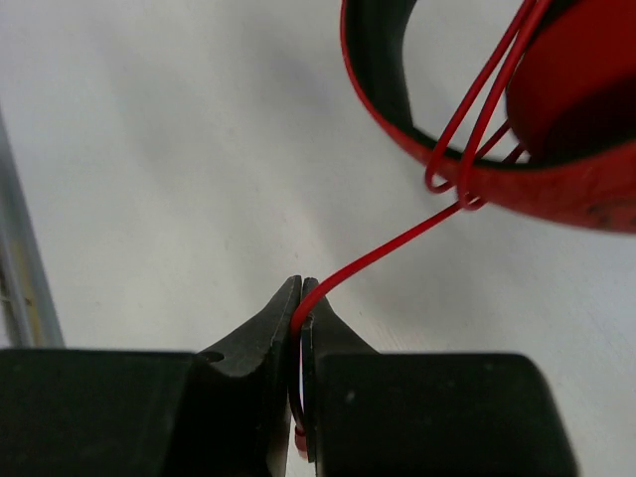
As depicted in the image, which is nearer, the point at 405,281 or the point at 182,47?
the point at 405,281

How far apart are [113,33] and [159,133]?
0.14 meters

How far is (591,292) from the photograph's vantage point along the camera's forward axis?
295mm

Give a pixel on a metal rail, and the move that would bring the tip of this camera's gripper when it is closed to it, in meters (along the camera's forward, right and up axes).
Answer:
(24, 269), offset (0.194, -0.256, -0.006)

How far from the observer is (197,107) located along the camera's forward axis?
37.2cm

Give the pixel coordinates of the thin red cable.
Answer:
(397, 243)

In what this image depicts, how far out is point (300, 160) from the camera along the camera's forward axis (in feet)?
1.14

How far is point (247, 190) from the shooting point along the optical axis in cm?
34.3

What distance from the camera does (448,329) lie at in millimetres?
296

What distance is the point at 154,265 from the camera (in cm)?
33.1

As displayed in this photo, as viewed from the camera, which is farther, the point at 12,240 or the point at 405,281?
the point at 12,240

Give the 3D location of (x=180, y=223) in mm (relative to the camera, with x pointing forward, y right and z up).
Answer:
(340, -121, 19)

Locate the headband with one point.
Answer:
[556, 194]

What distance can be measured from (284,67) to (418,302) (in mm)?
255

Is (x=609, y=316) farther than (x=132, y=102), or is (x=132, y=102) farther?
(x=132, y=102)

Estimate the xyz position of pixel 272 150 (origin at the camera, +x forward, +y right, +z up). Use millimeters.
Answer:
(352, -41, 85)

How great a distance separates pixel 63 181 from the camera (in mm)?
362

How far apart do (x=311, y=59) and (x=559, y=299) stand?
0.30 metres

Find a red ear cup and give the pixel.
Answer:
(581, 70)

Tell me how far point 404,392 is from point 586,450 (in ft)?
1.05

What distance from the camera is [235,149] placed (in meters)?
0.35
